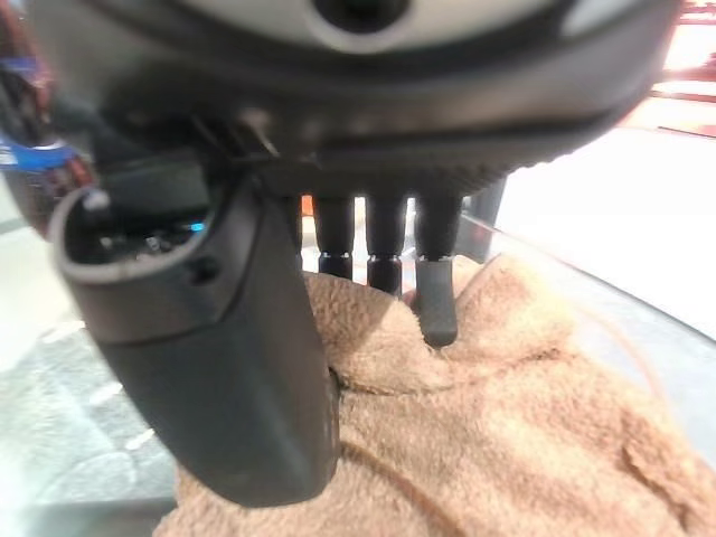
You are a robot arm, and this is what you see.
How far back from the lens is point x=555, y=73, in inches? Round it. about 2 inches
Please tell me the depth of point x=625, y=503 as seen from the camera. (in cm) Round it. about 10 centimeters
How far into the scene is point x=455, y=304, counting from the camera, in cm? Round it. about 12 centimeters
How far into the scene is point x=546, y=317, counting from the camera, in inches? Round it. about 5 inches
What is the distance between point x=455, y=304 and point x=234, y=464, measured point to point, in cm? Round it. about 8 centimeters
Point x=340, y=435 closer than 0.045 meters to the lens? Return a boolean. false
